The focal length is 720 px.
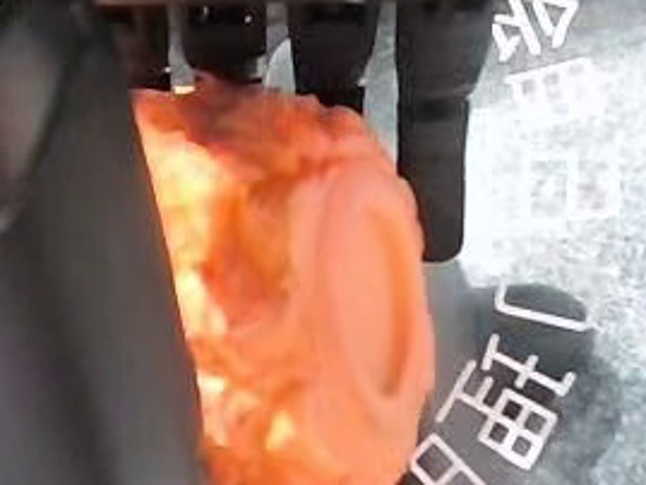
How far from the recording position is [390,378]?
0.377ft

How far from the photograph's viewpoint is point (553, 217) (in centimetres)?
19.0

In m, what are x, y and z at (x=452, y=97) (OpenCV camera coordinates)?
(0.022, -0.026, 0.129)

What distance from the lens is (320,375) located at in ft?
0.337

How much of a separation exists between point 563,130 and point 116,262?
15.9 centimetres

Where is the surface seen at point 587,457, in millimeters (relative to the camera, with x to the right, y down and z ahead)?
(56, 46, 165)

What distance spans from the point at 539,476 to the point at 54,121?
0.142m

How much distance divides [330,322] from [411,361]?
22mm

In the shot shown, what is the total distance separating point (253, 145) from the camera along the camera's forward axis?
0.107 meters

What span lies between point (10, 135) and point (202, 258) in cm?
4.6

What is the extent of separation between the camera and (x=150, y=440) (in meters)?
0.076

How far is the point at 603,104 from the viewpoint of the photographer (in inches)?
7.78

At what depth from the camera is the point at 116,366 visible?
70 mm

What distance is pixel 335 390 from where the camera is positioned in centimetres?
10.5

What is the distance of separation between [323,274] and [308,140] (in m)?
0.021

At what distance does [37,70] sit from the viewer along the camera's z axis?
0.057m

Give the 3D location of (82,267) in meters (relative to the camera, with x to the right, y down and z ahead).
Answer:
(-0.022, 0.002, 0.064)
